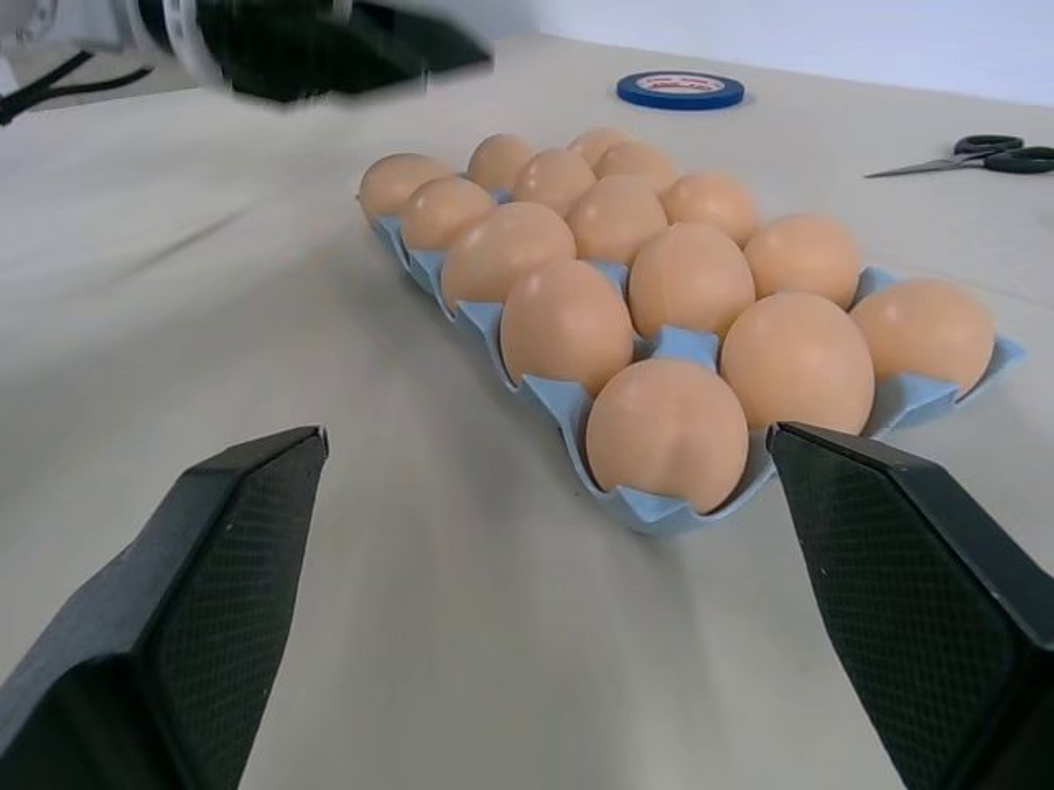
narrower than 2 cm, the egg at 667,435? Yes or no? No
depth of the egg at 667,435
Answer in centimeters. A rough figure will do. 15 cm
